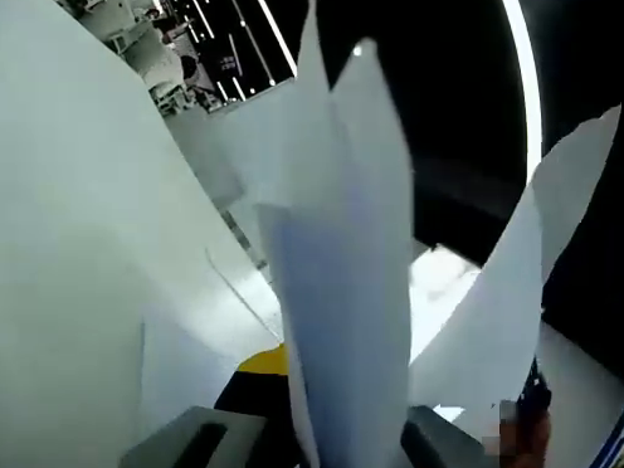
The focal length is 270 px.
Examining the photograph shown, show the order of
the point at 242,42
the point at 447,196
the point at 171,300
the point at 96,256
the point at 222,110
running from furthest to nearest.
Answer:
the point at 242,42 → the point at 447,196 → the point at 222,110 → the point at 171,300 → the point at 96,256

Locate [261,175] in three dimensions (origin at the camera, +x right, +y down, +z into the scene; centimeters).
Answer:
(-25.8, -29.6, 130.9)

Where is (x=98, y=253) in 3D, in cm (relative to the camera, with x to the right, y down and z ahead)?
(-13.9, 1.4, 13.2)

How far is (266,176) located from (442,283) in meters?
2.573

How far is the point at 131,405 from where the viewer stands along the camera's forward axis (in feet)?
0.281

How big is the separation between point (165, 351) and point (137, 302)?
0.128ft

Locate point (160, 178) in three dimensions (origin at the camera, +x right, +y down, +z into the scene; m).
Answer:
(-0.253, -0.092, 0.385)

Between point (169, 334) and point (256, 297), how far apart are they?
49.0cm

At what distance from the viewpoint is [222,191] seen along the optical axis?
105.3 centimetres

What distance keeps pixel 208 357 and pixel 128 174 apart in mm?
221

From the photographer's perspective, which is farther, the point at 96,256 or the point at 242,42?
the point at 242,42

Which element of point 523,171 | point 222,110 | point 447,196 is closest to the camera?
point 222,110

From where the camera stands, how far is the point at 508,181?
2.037 m

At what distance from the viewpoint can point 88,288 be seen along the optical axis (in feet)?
0.347

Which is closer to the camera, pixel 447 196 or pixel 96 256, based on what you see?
pixel 96 256

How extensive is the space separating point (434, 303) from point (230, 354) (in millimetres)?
2965

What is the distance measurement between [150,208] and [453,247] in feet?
11.868

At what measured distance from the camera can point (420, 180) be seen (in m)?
3.122

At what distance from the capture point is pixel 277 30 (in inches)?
125.55

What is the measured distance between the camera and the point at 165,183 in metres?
0.402

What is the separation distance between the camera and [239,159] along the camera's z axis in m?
1.209

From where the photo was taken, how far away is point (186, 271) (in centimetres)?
28.5

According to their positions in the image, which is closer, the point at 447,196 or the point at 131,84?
the point at 131,84
